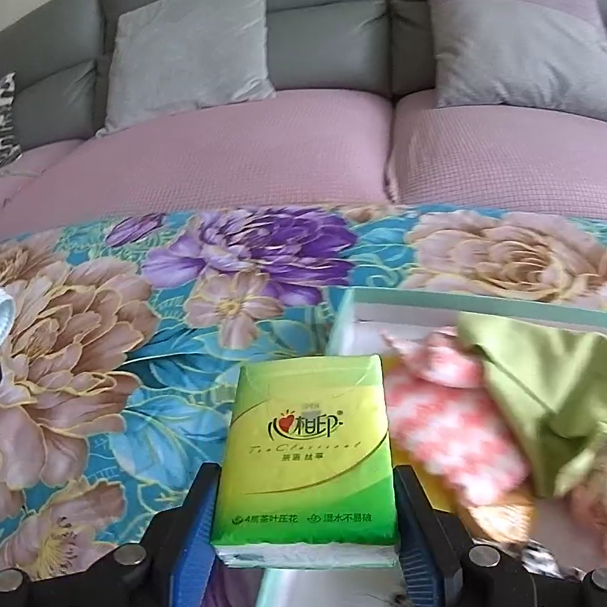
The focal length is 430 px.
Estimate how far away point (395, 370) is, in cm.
22.1
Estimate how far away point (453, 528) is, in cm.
8.5
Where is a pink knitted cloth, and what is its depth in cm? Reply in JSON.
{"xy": [454, 435], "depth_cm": 18.6}
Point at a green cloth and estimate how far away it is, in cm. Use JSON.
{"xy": [564, 399], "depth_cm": 18.7}
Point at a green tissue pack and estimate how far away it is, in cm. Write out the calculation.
Position in the image: (309, 455)
Edges: (225, 452), (389, 450)
Size in pixels = sqrt((389 - 225)**2 + (452 - 450)**2) = 164 px
Actual size ~ 4.5 cm
Depth = focal length * actual size / size in pixels = 430 * 4.5 / 164 = 11.8 cm
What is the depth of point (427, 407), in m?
0.199
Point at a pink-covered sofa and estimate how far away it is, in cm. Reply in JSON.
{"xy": [224, 157], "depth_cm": 55.1}
